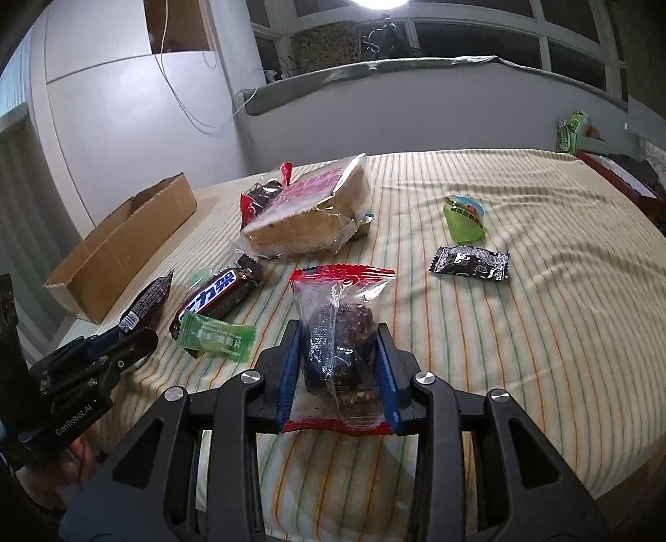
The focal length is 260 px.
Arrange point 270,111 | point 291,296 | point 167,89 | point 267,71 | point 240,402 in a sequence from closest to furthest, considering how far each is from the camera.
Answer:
point 240,402 < point 291,296 < point 167,89 < point 270,111 < point 267,71

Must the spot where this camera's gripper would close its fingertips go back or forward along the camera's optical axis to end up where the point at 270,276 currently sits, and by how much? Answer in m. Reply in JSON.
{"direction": "forward", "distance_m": 0.057}

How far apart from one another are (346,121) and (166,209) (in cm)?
60.8

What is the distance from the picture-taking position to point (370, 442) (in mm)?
86

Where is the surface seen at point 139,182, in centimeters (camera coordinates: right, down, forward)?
(-41.3, -17.1, 40.7)

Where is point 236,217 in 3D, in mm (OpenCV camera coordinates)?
(-119, -56, 294)

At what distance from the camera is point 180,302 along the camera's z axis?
0.18m

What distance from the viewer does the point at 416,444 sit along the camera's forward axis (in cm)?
8.1

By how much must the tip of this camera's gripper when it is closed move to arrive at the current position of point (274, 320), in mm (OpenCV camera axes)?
(-37, -2, 22)

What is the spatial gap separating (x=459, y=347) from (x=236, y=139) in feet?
2.87

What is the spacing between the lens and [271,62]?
103.2 cm

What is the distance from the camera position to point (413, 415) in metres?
0.06

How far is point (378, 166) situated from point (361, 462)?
329 mm

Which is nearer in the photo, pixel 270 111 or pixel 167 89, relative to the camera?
pixel 167 89

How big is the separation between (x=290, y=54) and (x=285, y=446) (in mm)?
1607

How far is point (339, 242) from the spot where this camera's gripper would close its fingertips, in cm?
6.7

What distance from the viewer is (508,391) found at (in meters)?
0.09

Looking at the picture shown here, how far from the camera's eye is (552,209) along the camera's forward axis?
0.18 metres

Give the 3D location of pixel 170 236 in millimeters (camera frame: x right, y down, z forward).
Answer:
(-231, -38, 306)

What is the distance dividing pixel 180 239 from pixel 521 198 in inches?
15.73

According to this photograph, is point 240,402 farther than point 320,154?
No

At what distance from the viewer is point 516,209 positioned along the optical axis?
0.19 meters

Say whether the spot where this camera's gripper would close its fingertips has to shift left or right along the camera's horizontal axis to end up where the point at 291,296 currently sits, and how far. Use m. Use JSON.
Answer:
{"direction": "left", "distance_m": 0.029}

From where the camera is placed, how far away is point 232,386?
67mm

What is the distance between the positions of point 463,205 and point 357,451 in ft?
0.58

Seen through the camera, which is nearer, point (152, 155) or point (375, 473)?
point (375, 473)

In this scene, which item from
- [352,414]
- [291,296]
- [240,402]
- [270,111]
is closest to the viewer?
[240,402]
